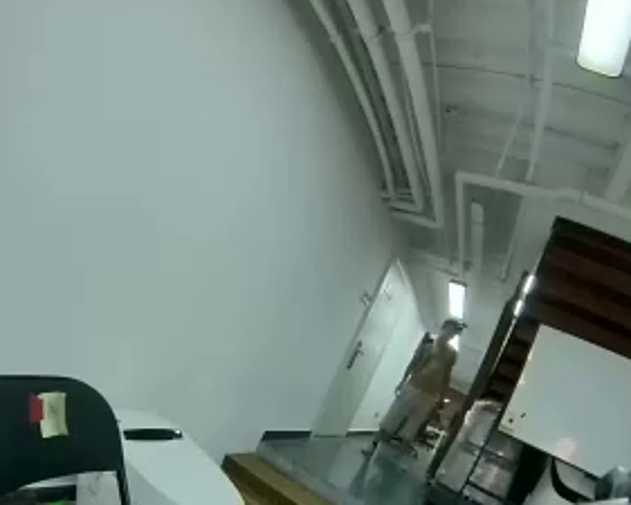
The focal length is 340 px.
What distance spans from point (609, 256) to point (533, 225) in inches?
25.48

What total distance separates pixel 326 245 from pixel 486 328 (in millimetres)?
3407

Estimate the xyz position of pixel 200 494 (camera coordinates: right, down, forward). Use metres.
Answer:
(-0.382, 0.758, 0.862)

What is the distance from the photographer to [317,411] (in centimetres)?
299.3

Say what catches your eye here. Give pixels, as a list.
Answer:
- chair (16, 488)

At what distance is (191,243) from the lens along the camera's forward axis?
151.8cm

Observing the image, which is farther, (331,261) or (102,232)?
(331,261)

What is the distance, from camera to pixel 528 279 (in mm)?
2950

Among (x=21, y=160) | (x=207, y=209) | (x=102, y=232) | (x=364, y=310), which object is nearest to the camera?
(x=21, y=160)

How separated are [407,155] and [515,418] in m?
2.006

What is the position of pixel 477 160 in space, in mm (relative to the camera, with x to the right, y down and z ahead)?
(1197, -747, 2571)

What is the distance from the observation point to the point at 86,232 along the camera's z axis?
1107 mm

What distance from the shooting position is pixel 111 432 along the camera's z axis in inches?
22.97

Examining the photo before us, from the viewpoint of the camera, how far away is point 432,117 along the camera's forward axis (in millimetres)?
2185

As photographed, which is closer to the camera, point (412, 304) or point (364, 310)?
point (364, 310)

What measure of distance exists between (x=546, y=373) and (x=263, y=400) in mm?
2109

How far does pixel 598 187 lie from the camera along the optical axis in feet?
6.720

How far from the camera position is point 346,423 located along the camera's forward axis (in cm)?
372.9
